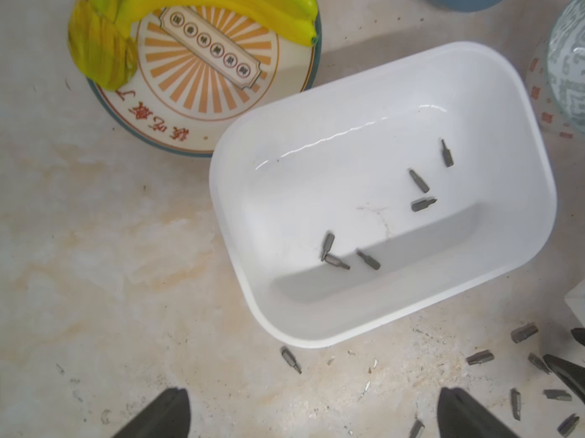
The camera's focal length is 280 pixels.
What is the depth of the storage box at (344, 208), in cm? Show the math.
Actual span ≈ 23.8 cm
Edges: (227, 251), (542, 137)
Span in pixels = sqrt((542 - 227)^2 + (251 - 137)^2) = 335 px
Distance from the camera = focal length * actual span / span in pixels = 280 * 23.8 / 335 = 19.9 cm
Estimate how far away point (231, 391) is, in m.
0.253
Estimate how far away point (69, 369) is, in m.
0.243
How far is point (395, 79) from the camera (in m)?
0.216
